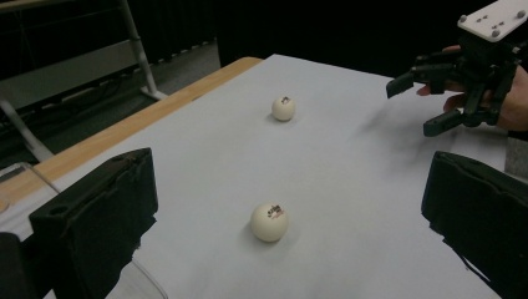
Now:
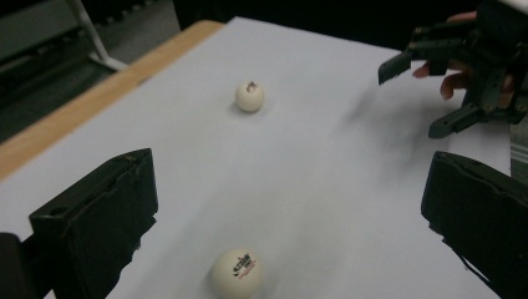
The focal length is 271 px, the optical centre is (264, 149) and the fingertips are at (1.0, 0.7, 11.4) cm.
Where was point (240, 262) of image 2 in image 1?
[273, 208]
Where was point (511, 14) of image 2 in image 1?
[481, 42]
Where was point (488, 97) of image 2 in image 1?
[470, 104]
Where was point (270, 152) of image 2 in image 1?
[298, 150]
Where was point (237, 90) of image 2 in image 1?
[273, 103]
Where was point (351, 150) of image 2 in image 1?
[365, 151]
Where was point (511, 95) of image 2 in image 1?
[489, 103]
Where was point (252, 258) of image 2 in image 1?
[281, 208]
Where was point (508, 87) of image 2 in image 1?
[487, 98]
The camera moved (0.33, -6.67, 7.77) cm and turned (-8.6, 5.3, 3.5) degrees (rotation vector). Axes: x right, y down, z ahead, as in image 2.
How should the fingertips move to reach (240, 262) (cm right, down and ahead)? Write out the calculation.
Match in image 1: (273, 208)
Lens distortion: small
With the camera's turn undone = (273, 208) rotated by (8.6, -5.3, -3.5) degrees = (250, 167)
Disparity in y = 167 - 262 = -95 px
Pixels from centre = 167 - 149 = 18 px
Depth = (focal length * move down - pixels from centre * move ahead) / disparity = (271 * (-6.67) - 18 * 7.77) / (-95) = (-1807.57 - 139.86) / (-95) = -1947.43 / (-95) = 20.5 cm
Right of the camera = (x - centre x) * depth / focal length = (240 - 264) * 20.5 / 271 = -1.8 cm
Down from the camera = (y - centre y) * depth / focal length = (262 - 149) * 20.5 / 271 = 8.5 cm
Offset = (right, down, depth) - fingertips = (-1.8, 8.5, 20.5) - (1.0, 0.7, 11.4) = (-2.8, 7.8, 9.1) cm
Would the fingertips close on that exact spot? no
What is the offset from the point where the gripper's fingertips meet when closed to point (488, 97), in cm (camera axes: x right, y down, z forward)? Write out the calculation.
Match in image 1: (470, 104)
Lens distortion: small
With the camera's turn undone = (470, 104) rotated by (8.6, -5.3, -3.5) degrees = (436, 53)
Disparity in x = 436 - 488 = -52 px
Pixels from centre = 436 - 264 = 172 px
Depth = (focal length * move right - pixels from centre * move ahead) / disparity = (271 * 0.33 - 172 * 7.77) / (-52) = (89.43 - 1336.44) / (-52) = -1247.01 / (-52) = 24.0 cm
Right of the camera ~ 20.1 cm
Down from the camera ~ -4.7 cm
Offset = (right, down, depth) - fingertips = (20.1, -4.7, 24.0) - (1.0, 0.7, 11.4) = (19.1, -5.4, 12.6) cm
Would the fingertips close on that exact spot? no
